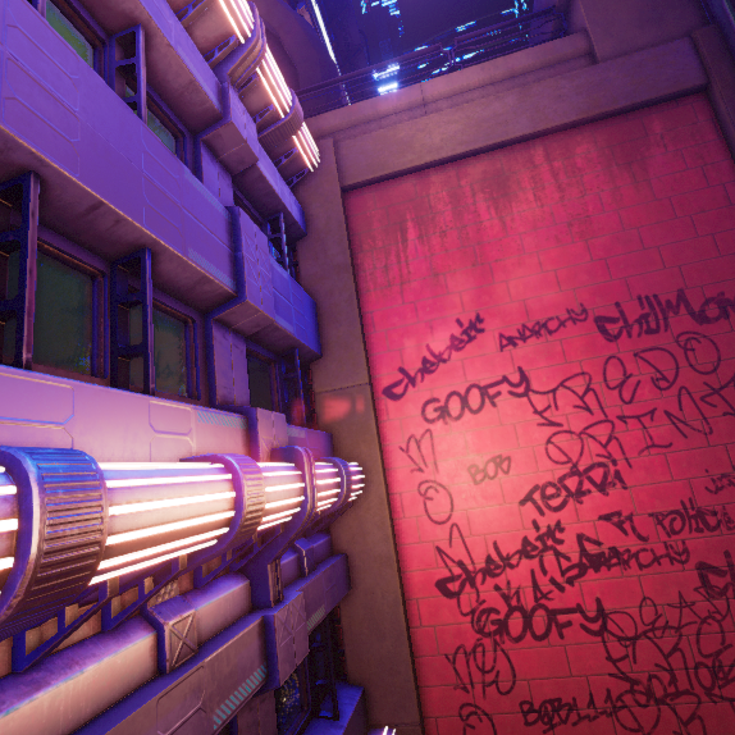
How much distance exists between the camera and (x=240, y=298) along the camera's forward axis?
5760mm

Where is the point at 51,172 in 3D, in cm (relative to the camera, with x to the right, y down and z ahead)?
(-246, -152, 334)

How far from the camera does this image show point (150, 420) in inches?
145

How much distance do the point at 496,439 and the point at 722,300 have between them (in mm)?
5051

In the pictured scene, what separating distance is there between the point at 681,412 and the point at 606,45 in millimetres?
8712

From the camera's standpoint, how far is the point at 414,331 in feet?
29.5

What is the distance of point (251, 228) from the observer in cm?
638

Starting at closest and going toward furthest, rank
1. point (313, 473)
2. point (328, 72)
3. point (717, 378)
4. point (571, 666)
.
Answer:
point (313, 473)
point (571, 666)
point (717, 378)
point (328, 72)

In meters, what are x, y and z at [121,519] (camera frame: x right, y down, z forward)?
(-1.49, 0.92, 2.51)

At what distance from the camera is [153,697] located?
3.09 meters

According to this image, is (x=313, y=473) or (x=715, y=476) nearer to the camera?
(x=313, y=473)

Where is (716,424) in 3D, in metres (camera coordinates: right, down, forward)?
(6.37, 1.04, 7.22)

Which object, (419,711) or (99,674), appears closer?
(99,674)

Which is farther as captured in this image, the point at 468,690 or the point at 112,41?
the point at 468,690

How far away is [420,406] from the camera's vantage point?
8576mm

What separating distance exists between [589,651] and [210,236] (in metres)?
9.04

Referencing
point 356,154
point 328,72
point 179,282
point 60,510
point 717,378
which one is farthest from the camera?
point 328,72

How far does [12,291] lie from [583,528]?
870 cm

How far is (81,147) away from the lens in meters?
3.60

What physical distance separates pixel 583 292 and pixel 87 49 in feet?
28.3

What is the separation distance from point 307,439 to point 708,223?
8899 mm

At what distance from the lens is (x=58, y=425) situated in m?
2.85

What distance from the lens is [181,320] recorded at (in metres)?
5.58
